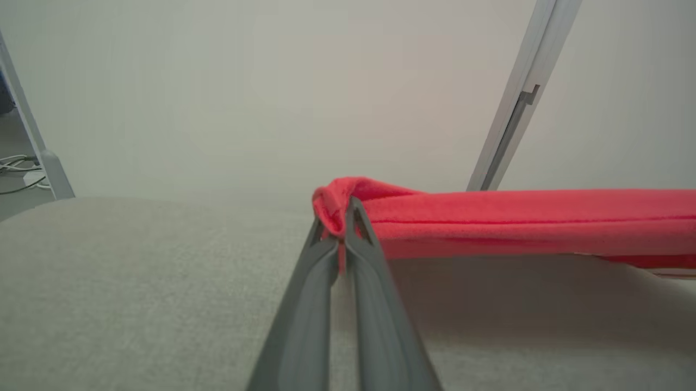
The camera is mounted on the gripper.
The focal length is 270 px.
The camera sees the slanted pale metal post at pixel (x=517, y=98) at a depth of nineteen inches.
The camera sees the point at (x=569, y=343) at a depth of seven inches.
The camera sees the point at (x=157, y=238) at a depth of ten inches.
The camera sees the point at (x=612, y=104) at a depth of eighteen inches.
The camera sees the point at (x=463, y=64) at a depth of eighteen inches.
The camera sees the point at (x=485, y=323) at a depth of eight inches.
Of the point at (x=168, y=192) and the point at (x=231, y=81), the one in front from the camera's view is the point at (x=231, y=81).
